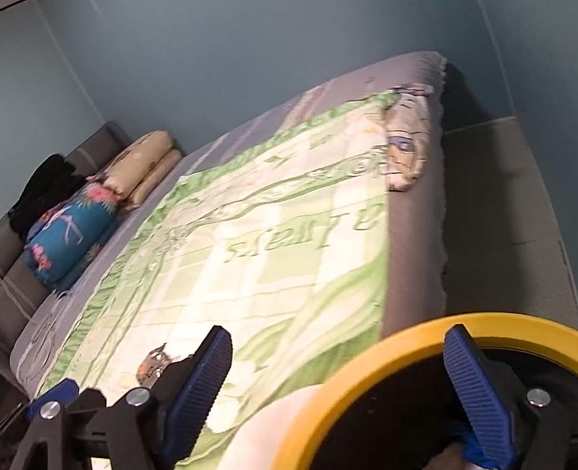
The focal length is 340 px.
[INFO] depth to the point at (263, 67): 5.5 ft.
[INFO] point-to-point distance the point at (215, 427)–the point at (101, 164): 8.1 ft.
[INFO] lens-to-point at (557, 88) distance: 1.5 ft.
